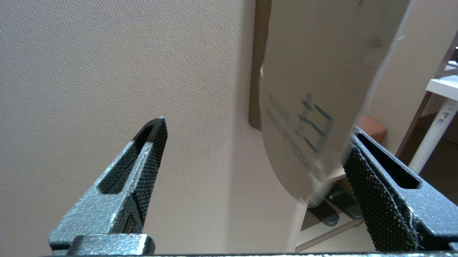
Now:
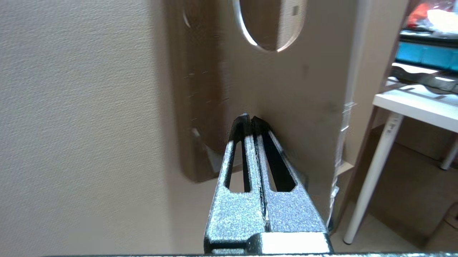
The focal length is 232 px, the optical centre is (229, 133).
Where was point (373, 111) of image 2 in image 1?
[425, 98]
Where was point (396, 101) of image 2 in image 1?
[454, 87]
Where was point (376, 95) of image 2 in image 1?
[432, 80]
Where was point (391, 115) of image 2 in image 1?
[447, 103]
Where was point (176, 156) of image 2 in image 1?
[246, 106]
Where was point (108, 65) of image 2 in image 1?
[205, 12]
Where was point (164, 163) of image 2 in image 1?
[236, 112]
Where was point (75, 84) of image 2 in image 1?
[177, 27]
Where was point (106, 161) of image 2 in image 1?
[190, 103]
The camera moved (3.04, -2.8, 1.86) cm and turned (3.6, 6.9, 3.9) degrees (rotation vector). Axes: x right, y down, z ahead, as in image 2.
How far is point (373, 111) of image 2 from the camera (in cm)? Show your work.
Same point in image 1: (425, 98)
Lens distortion: small
Without the rotation = (425, 98) rotated by (-3.6, -6.9, -3.9) degrees = (378, 104)
Parallax in y = 104 − 111 = -7 px, too small to triangulate
Depth by eye ≈ 76.7 cm
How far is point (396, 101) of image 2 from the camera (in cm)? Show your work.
Same point in image 1: (454, 87)
Lens distortion: small
Without the rotation = (454, 87) rotated by (-3.6, -6.9, -3.9) degrees = (401, 93)
Parallax in y = 93 − 101 = -8 px, too small to triangulate
Depth by eye ≈ 68.7 cm
